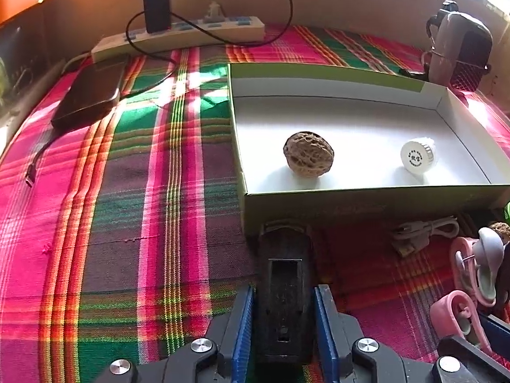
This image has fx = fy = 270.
- If a robot wrongly reported which side of the white cap at 415,156 the walnut is on, what did it report, right or left?
- right
- If you packed items into a bag while scanning the picture left to right, would the white cap at 415,156 go in after the black block at 284,277?
- yes
- Splitting the image down the middle and listing items per half, on which half's list, right or left, does the plaid cloth at 128,233 not appear?
- right
- If paint floods the photo upward from the bottom, does the walnut stay clear of it longer than the black block at 284,277?
- yes
